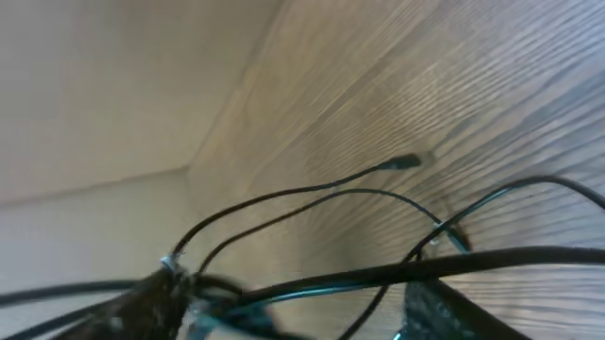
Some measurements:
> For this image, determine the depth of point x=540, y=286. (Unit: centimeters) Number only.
23.6
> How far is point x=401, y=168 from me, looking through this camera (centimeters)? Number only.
31.7
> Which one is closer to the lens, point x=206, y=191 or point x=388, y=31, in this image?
point x=388, y=31
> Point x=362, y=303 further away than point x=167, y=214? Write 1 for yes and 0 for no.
0
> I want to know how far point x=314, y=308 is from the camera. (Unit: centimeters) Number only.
52.1
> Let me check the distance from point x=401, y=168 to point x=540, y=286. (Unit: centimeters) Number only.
14.7
